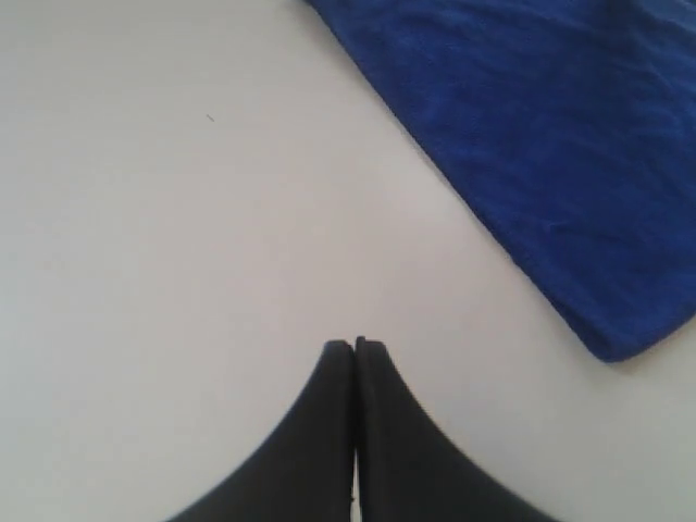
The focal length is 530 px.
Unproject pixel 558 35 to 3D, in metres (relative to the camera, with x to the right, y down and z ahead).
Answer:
(0.155, -0.147, 0.396)

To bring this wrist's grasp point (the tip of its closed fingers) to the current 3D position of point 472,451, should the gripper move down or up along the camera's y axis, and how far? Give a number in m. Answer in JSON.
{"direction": "down", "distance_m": 0.068}

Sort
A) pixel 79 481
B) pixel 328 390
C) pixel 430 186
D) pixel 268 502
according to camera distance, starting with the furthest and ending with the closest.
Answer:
pixel 430 186, pixel 79 481, pixel 328 390, pixel 268 502

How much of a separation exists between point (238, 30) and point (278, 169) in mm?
129

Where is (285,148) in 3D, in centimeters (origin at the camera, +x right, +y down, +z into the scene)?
(-3.9, -5.5, 33.9)

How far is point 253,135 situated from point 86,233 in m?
0.114

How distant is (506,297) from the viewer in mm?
291

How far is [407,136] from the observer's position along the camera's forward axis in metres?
0.349

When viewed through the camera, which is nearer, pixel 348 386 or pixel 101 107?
pixel 348 386

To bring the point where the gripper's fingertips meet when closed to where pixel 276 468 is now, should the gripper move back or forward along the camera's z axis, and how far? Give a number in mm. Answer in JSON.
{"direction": "back", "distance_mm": 49}

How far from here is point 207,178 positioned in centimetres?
32.4

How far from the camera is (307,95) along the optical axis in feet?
1.192

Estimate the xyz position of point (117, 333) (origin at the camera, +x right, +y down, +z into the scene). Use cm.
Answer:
(-11.5, 4.9, 27.2)

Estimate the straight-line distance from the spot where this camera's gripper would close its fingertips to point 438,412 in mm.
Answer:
154

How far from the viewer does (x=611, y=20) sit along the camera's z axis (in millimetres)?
405

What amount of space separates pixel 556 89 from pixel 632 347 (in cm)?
18.5

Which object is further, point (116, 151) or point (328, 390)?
point (116, 151)

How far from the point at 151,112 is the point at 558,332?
0.277 metres

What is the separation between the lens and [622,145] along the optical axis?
1.121ft

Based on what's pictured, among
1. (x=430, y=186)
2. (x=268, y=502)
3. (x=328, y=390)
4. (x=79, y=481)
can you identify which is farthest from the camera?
(x=430, y=186)

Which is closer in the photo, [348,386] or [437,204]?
[348,386]

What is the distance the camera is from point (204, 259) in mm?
297

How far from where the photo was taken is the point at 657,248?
29.5cm

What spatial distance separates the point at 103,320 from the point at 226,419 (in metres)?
0.083

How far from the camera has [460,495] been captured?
6.3 cm

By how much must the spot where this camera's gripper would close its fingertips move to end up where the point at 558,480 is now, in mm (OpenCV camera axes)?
(94, 78, 124)

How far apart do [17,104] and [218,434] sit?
9.75 inches
